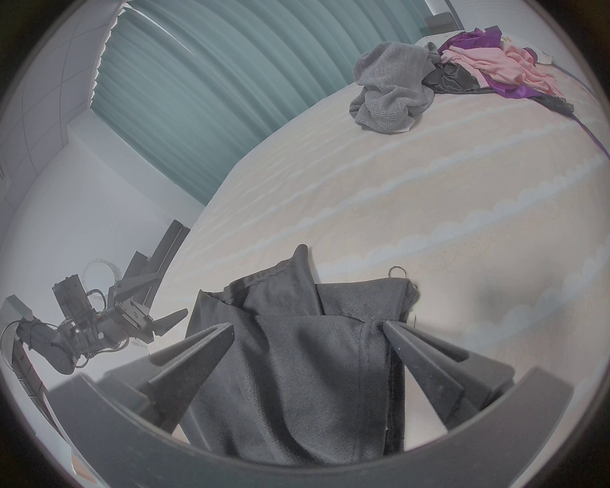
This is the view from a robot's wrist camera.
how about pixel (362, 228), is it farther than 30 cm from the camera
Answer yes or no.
no
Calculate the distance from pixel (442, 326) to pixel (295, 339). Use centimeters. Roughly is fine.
10 cm
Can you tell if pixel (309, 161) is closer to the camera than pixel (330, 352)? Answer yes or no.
no
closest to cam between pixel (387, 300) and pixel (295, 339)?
pixel (387, 300)
